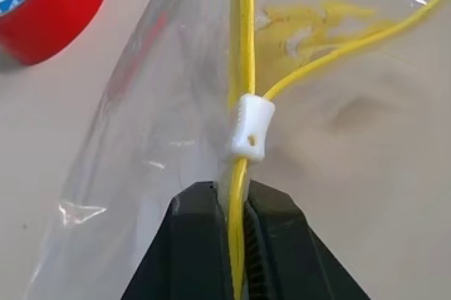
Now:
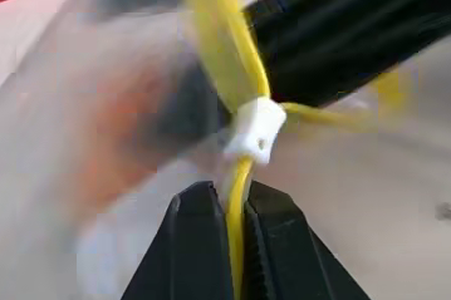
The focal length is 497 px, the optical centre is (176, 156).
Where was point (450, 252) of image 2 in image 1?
out of view
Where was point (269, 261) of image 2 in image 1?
on the gripper
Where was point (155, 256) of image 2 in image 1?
on the gripper
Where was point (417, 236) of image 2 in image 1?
out of view
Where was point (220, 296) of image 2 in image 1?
on the gripper
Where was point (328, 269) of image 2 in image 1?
on the gripper
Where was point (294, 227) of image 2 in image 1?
on the gripper
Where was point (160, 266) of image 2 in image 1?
on the gripper
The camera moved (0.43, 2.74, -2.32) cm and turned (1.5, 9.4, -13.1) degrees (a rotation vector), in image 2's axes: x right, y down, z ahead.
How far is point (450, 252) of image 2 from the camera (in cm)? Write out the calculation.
Same point in image 1: out of view, so can't triangulate
Depth ≈ 15.4 cm
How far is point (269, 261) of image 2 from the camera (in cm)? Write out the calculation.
Same point in image 1: it moves with the camera, so can't triangulate
Depth ≈ 6.8 cm
